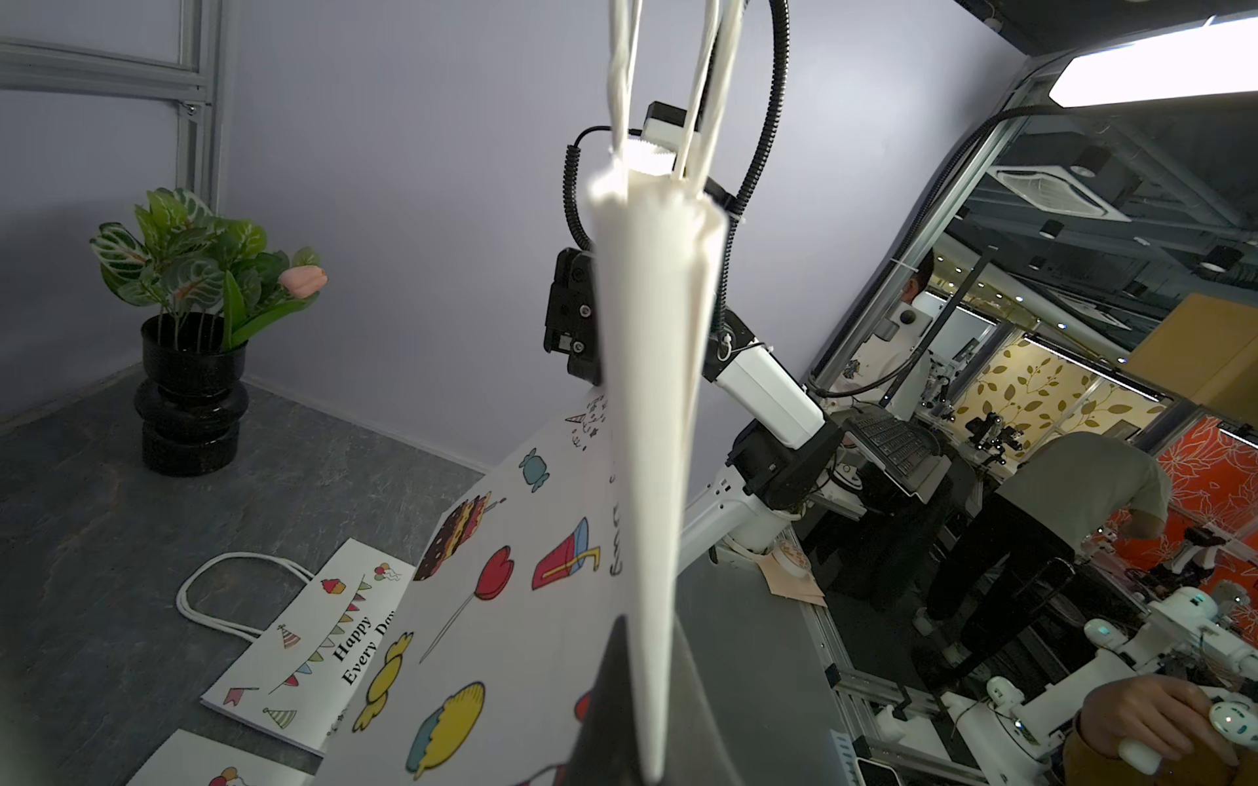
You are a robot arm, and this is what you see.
Suppose you tipped the photo onto its side so its top edge faced right. Which of the plant or the black vase would sit nearer the left edge? Answer in JSON.
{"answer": "the black vase"}

If the image were displayed upside down on a monitor, which of the black vase or the plant would a viewer see further up the screen? Answer in JSON.
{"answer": "the black vase"}

